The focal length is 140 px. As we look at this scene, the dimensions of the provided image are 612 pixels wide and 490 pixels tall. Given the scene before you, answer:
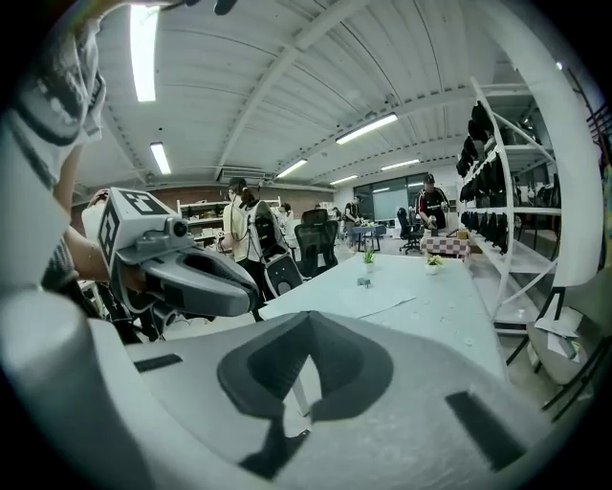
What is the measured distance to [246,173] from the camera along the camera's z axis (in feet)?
12.533

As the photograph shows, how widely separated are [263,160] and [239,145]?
3.299ft

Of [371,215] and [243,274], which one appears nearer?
[243,274]

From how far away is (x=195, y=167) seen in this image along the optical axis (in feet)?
9.601

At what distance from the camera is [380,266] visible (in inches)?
26.86

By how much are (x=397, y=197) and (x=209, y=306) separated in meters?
6.134

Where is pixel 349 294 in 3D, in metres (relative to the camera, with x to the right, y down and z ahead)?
(0.145, 0.186, 0.475)

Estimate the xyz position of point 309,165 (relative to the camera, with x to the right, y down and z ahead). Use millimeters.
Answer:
(48, -2610, 4585)

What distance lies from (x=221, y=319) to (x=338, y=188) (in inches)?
207.57

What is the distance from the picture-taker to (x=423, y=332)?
9.41 inches

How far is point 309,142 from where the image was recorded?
10.102ft

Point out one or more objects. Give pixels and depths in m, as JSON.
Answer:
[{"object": "paper", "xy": [381, 300], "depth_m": 0.406}, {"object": "stapler", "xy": [363, 282], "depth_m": 0.479}]

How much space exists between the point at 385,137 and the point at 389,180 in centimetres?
229.2

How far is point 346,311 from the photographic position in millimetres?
384

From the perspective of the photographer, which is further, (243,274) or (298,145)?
(298,145)

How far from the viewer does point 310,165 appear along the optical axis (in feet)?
15.083

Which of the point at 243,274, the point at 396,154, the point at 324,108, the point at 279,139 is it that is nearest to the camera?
the point at 243,274

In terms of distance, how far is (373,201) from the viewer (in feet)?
17.585
